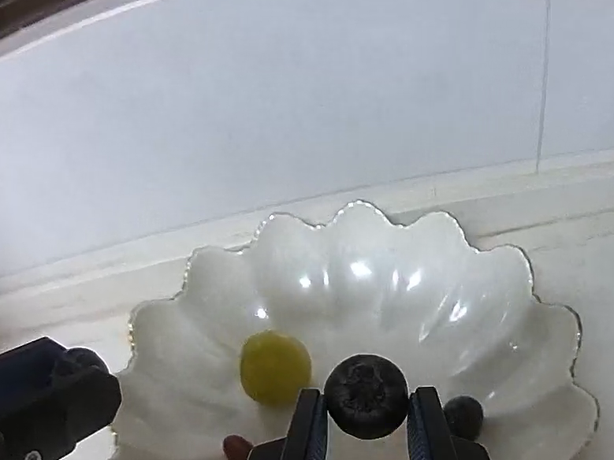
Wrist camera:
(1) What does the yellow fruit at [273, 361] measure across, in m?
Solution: My estimate is 0.044 meters.
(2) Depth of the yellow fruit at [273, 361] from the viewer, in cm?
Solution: Close to 29.0 centimeters.
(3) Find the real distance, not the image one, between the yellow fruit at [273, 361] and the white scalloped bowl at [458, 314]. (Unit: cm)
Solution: Looks like 12.8 centimeters.
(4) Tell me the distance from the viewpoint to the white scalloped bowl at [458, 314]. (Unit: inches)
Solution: It's 13.0 inches away.
